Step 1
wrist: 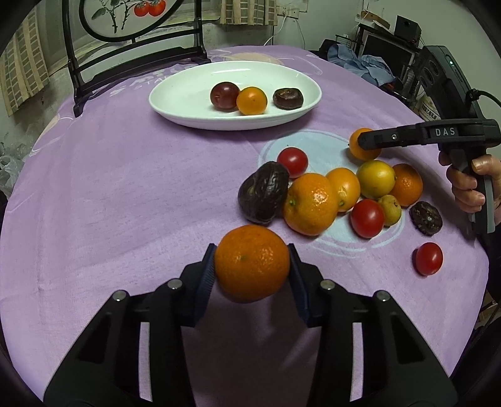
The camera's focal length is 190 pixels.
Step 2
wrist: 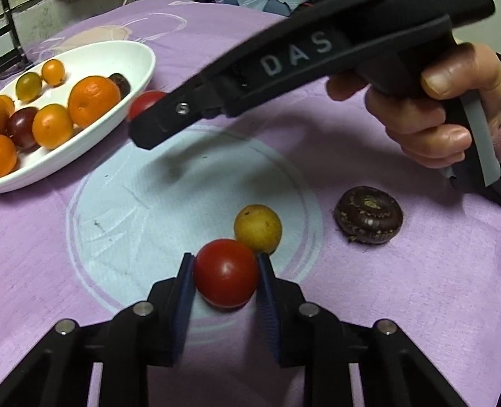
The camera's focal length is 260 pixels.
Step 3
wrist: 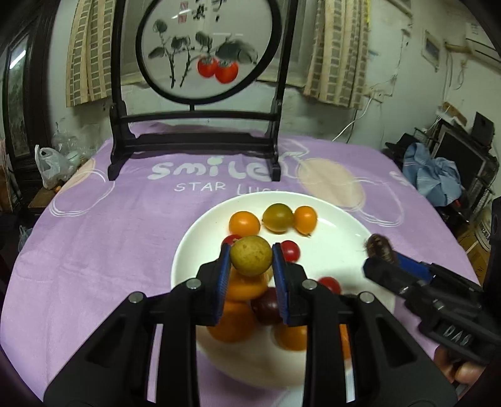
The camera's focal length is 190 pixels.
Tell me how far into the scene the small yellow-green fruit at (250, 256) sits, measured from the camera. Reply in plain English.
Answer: Roughly 112 millimeters from the viewpoint.
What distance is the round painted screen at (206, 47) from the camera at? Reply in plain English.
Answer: Roughly 257 millimeters from the viewpoint.
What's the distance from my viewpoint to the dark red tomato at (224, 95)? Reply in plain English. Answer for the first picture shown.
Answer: That's 211 millimeters.
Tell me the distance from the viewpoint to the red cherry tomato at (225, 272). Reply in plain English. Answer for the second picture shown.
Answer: That's 109 millimeters.
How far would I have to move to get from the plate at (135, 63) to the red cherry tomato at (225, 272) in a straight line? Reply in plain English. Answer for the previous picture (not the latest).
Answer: roughly 258 millimeters
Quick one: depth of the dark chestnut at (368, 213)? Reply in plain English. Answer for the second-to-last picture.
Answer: About 139 millimeters from the camera.
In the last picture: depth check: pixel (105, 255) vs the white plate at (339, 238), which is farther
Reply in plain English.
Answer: The white plate at (339, 238) is further.
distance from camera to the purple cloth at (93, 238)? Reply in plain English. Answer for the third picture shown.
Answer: It's about 203 millimeters away.
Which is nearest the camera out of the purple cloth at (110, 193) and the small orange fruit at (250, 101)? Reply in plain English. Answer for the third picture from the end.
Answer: That would be the purple cloth.
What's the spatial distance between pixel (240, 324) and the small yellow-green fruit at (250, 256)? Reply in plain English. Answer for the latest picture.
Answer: Roughly 74 millimeters in a straight line.
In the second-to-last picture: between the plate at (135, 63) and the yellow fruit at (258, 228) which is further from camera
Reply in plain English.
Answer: I'd go with the plate.
